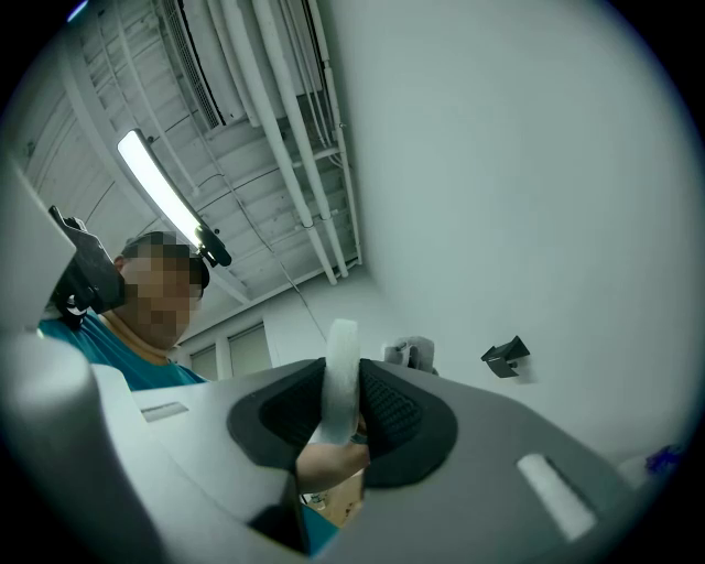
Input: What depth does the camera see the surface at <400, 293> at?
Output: The surface at <400, 293> is at a depth of 5.0 feet.
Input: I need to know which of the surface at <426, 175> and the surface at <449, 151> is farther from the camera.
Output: In this photo, of the surface at <426, 175> and the surface at <449, 151>, the more distant one is the surface at <426, 175>.
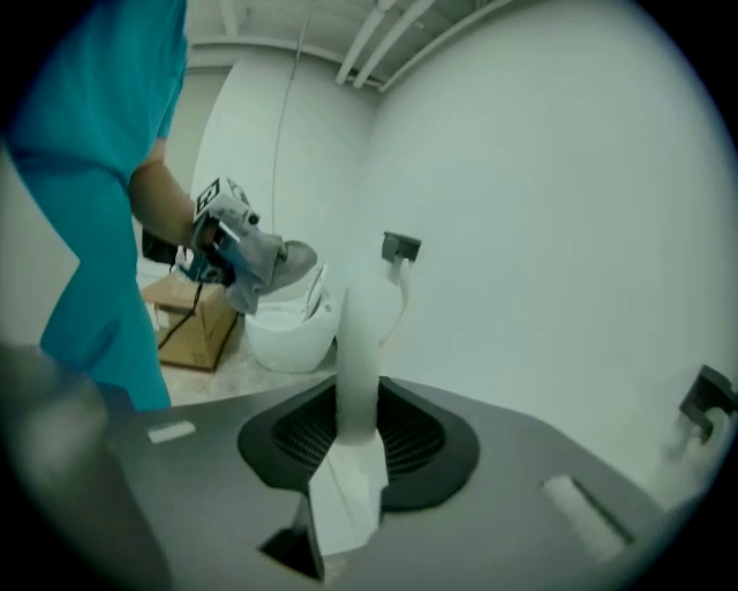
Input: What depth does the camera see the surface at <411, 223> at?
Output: The surface at <411, 223> is at a depth of 2.8 feet.
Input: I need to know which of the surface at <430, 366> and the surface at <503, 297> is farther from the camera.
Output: In this photo, of the surface at <430, 366> and the surface at <503, 297>, the more distant one is the surface at <430, 366>.
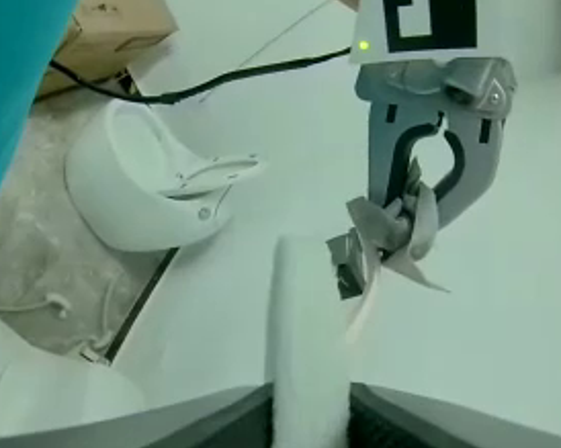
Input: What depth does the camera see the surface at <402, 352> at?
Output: The surface at <402, 352> is at a depth of 2.0 feet.
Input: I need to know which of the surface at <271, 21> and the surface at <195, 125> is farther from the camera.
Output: In this photo, of the surface at <271, 21> and the surface at <195, 125>, the more distant one is the surface at <195, 125>.
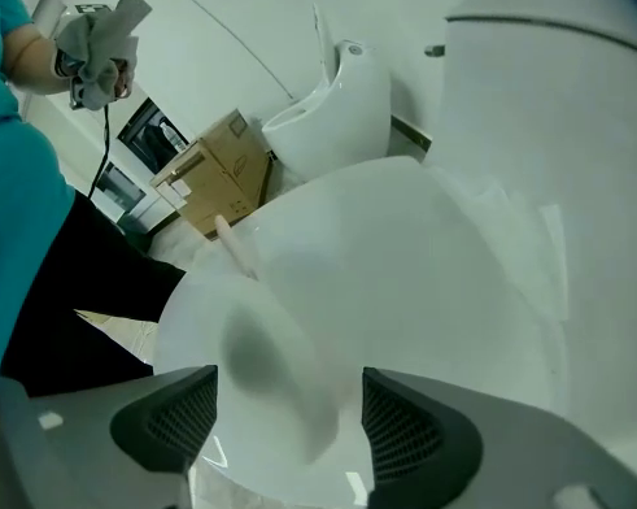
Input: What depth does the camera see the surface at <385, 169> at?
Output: The surface at <385, 169> is at a depth of 0.9 feet.
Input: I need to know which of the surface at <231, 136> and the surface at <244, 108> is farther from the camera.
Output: In this photo, of the surface at <231, 136> and the surface at <244, 108>, the more distant one is the surface at <244, 108>.
